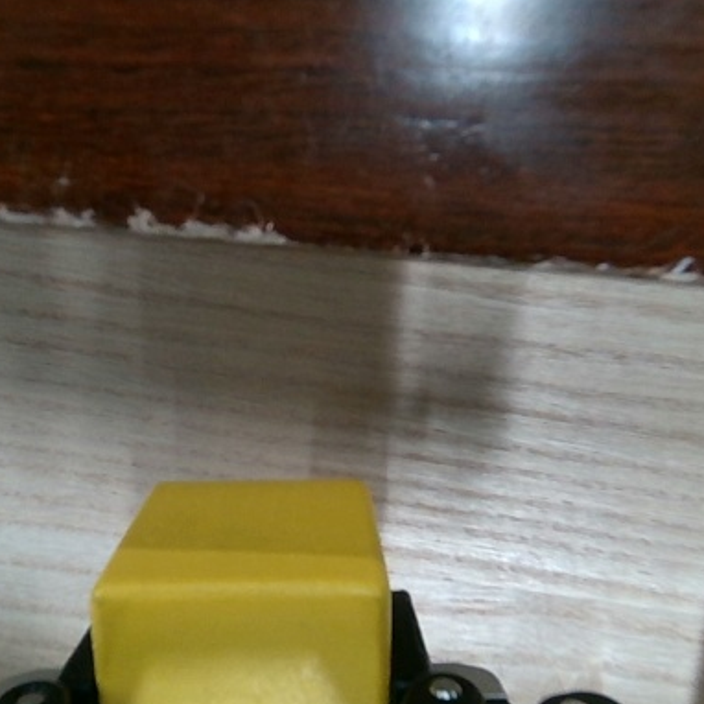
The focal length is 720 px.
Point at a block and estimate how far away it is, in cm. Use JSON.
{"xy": [240, 601], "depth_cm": 11.6}
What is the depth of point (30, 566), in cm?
19.3
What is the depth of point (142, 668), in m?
0.12
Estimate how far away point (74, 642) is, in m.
0.20
